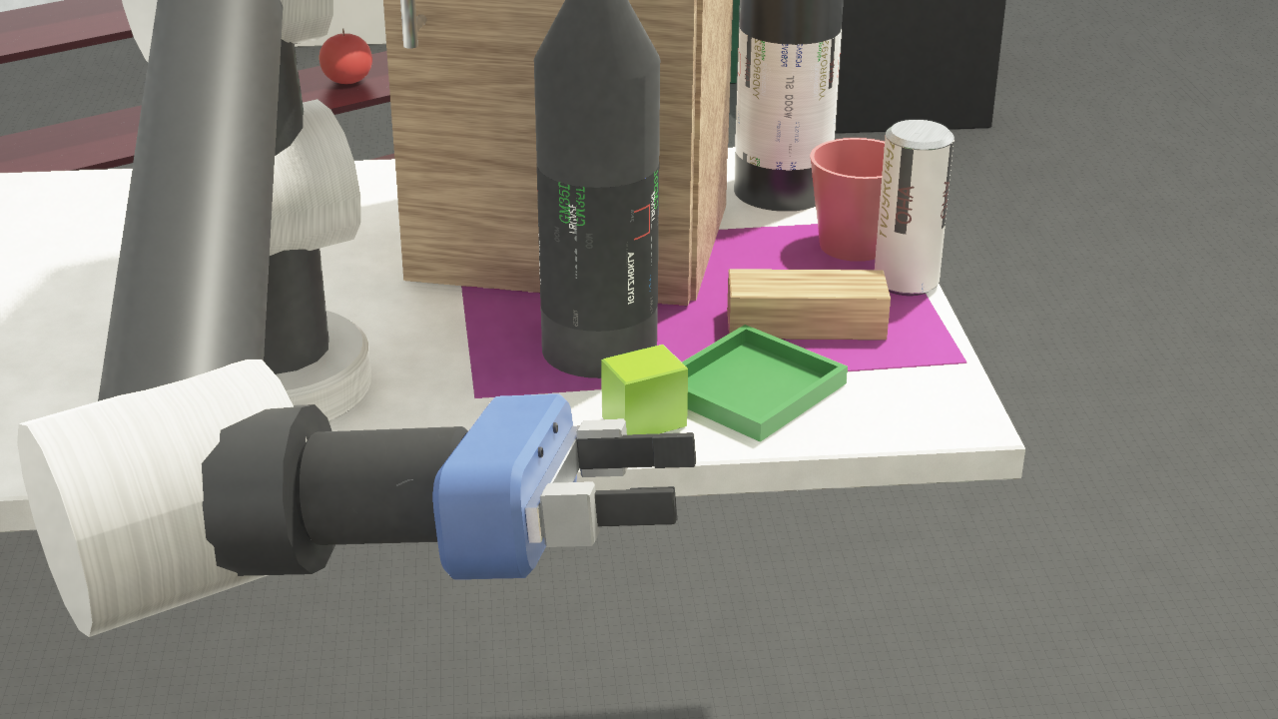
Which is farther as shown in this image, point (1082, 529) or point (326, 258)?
point (1082, 529)

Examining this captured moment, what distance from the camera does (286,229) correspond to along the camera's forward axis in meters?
1.165

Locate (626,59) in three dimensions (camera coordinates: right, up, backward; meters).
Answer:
(-0.008, 0.203, -1.175)

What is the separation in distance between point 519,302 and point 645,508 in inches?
26.24

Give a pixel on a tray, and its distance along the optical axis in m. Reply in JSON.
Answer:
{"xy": [758, 381], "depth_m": 1.278}

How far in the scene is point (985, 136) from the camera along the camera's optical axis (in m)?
3.285

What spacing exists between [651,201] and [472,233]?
201 millimetres

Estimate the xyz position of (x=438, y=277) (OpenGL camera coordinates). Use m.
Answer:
(-0.162, 0.067, -1.407)

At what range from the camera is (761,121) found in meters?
1.504

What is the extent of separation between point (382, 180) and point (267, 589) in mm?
692

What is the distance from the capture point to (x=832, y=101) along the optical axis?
1.510m

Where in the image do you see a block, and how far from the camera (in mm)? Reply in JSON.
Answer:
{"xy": [810, 303], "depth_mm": 1322}

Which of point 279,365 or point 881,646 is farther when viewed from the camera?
point 881,646

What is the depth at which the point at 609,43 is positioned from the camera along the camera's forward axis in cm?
117.0

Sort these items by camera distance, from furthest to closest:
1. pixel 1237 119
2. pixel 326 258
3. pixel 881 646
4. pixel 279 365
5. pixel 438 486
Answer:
1. pixel 1237 119
2. pixel 881 646
3. pixel 326 258
4. pixel 279 365
5. pixel 438 486

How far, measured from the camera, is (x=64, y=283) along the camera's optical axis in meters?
1.417

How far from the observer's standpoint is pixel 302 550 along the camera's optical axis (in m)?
0.785

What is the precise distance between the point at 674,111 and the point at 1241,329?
162.2 centimetres

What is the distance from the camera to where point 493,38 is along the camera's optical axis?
1.294 metres
